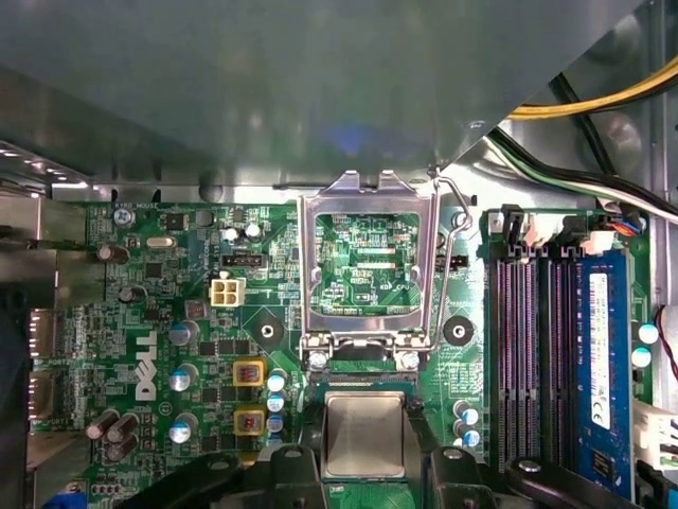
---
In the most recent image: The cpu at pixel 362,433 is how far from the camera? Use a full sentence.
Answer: Seen from the camera, the cpu at pixel 362,433 lies at a depth of 15.7 cm.
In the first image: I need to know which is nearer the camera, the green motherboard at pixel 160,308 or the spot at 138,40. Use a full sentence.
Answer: Of the spot at 138,40 and the green motherboard at pixel 160,308, the one nearer the lens is the spot at 138,40.
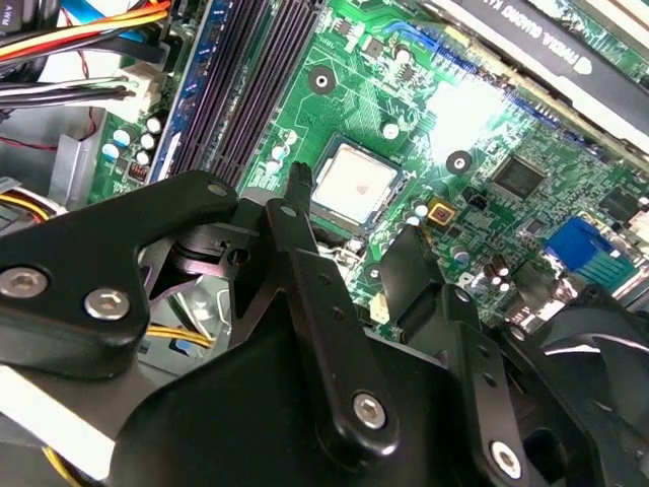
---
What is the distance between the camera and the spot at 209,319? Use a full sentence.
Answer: The z-distance from the camera to the spot at 209,319 is 25.5 cm.
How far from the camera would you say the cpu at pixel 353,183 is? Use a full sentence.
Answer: Measured from the camera, the cpu at pixel 353,183 is 19.4 cm away.
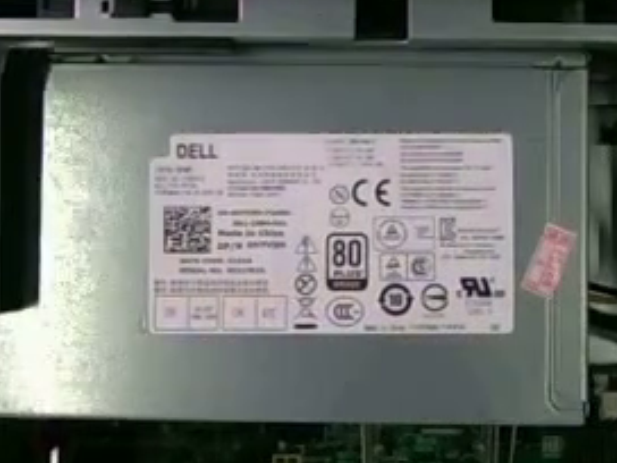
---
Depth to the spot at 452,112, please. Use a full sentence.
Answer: The depth of the spot at 452,112 is 19.0 cm.
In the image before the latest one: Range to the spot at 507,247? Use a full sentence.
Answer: The camera's distance to the spot at 507,247 comes out to 21.6 cm.
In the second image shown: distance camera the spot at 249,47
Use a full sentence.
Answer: The spot at 249,47 has a depth from the camera of 16.9 cm.
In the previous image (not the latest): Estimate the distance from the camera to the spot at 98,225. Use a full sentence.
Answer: Along the camera's viewing axis, the spot at 98,225 is 7.6 cm out.
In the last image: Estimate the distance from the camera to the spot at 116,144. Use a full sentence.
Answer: The spot at 116,144 has a depth from the camera of 19.6 cm.
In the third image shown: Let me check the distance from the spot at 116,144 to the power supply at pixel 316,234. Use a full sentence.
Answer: Between the spot at 116,144 and the power supply at pixel 316,234, the distance is 4.7 cm.
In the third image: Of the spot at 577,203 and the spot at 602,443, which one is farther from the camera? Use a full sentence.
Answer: For the spot at 602,443 versus the spot at 577,203, the deeper object is the spot at 602,443.
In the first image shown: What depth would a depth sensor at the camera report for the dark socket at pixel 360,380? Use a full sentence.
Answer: The dark socket at pixel 360,380 is at a depth of 16.1 cm.
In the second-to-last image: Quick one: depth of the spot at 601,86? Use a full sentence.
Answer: The depth of the spot at 601,86 is 10.7 cm.
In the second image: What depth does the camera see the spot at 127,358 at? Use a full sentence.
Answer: The z-distance from the camera to the spot at 127,358 is 6.3 cm.
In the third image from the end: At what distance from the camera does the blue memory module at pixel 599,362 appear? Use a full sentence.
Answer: The camera sees the blue memory module at pixel 599,362 at a depth of 14.9 cm.
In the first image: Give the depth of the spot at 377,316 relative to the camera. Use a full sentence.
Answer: The depth at the spot at 377,316 is 16.3 cm.
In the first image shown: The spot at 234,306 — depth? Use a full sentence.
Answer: Along the camera's viewing axis, the spot at 234,306 is 16.4 cm out.
